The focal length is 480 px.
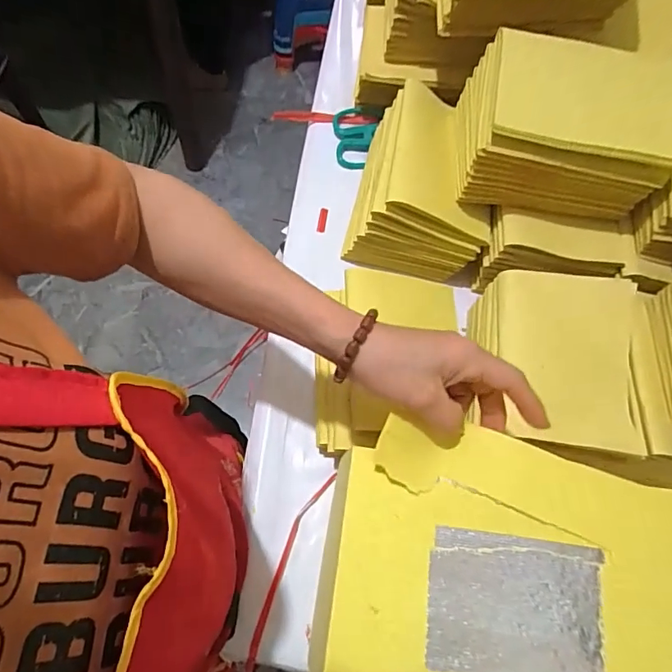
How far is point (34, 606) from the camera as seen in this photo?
0.524 feet

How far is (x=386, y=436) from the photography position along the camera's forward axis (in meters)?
0.320

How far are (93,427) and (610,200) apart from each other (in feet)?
1.590

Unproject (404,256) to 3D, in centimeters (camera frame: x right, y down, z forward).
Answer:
(7.0, -8.3, 53.3)

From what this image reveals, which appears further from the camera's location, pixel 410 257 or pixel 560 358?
pixel 410 257

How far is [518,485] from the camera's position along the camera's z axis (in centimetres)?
32.8

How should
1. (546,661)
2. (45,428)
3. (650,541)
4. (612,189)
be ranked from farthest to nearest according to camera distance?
1. (612,189)
2. (650,541)
3. (546,661)
4. (45,428)

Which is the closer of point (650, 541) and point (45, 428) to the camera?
point (45, 428)

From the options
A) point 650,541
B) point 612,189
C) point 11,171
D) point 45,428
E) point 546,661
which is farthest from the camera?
point 612,189

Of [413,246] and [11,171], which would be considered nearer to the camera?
[11,171]

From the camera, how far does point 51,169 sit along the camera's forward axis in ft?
0.817

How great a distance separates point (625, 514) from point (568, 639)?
86 millimetres

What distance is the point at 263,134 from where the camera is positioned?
181.8 cm

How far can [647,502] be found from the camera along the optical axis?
12.94 inches

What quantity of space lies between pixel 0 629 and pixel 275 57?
7.401ft

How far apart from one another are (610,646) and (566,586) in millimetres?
39

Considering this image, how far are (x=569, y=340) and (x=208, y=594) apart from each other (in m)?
0.369

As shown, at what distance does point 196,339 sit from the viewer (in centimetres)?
147.4

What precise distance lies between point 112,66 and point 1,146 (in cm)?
211.5

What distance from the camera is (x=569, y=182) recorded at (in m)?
0.467

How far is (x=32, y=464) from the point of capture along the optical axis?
6.52 inches

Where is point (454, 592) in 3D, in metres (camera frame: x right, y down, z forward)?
(0.073, 0.161, 0.302)

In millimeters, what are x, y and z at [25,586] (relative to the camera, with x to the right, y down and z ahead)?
(-111, 90, 157)
